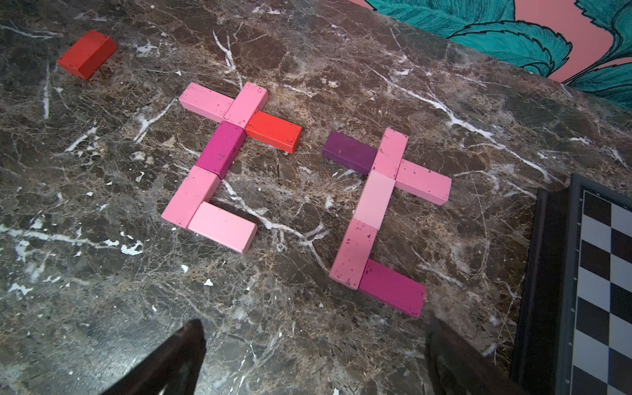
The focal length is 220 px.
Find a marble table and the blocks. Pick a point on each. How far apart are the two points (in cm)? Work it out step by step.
Marble table: at (102, 301), depth ≈ 20.4 cm
Blocks: at (222, 227), depth ≈ 22.0 cm
Gap in the image plane ≈ 12.2 cm
Depth gap = 22.0 − 20.4 = 1.6 cm
Straight-line distance = √(gap in the image plane² + depth gap²) = √(12.2² + 1.6²) = 12.3 cm
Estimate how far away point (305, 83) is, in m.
0.304
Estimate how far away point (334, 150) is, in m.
0.257
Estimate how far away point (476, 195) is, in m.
0.266
